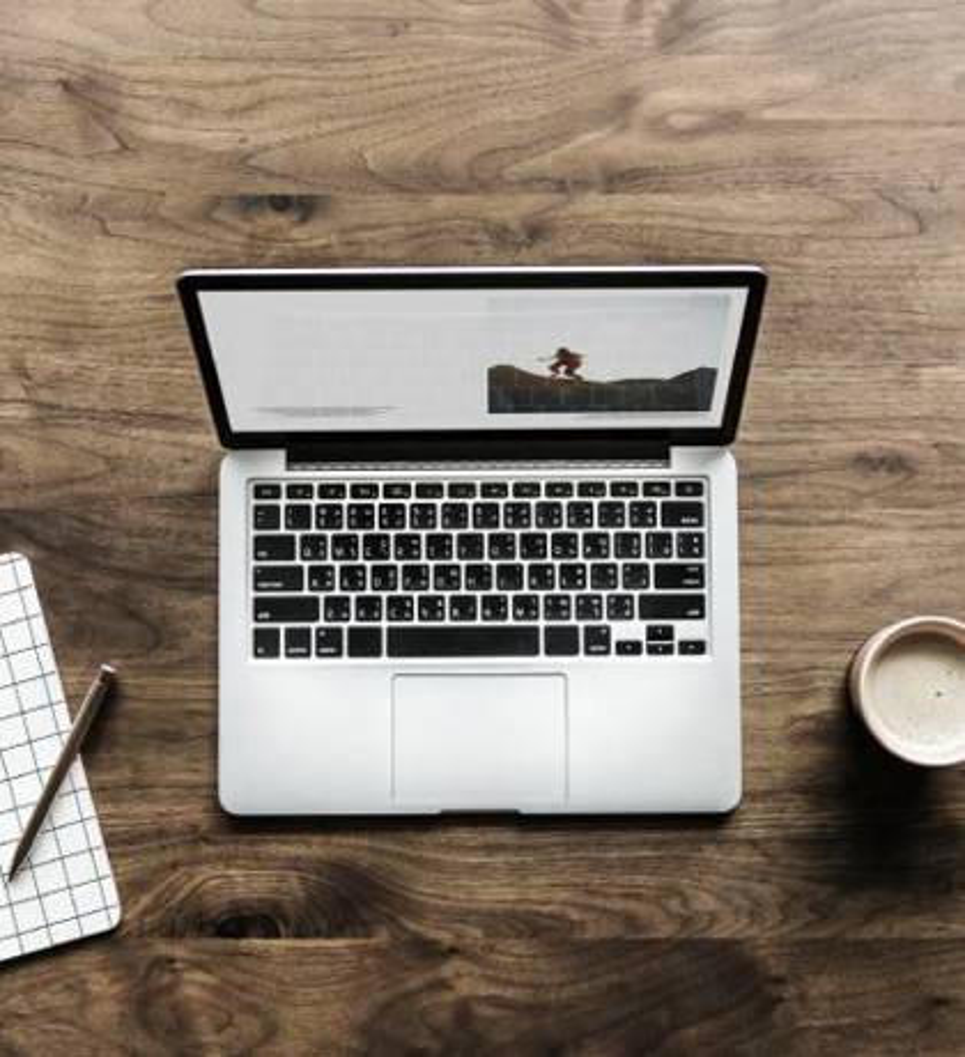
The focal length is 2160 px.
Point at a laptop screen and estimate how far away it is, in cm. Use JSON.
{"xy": [474, 357], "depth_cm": 122.3}
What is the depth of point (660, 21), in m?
1.322
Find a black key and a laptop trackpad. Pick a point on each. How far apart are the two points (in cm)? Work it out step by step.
Black key: at (462, 642), depth: about 127.1 cm
Laptop trackpad: at (479, 741), depth: about 127.3 cm
Difference in the image plane: about 5.9 cm
Depth difference = 127.3 - 127.1 = 0.2 cm
Distance = sqrt(difference in the image plane^2 + depth difference^2) = sqrt(5.9^2 + 0.2^2) = 5.9 cm
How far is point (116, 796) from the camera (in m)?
1.288
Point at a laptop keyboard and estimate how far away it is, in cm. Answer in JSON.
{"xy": [481, 568], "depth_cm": 127.0}
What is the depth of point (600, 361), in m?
1.220
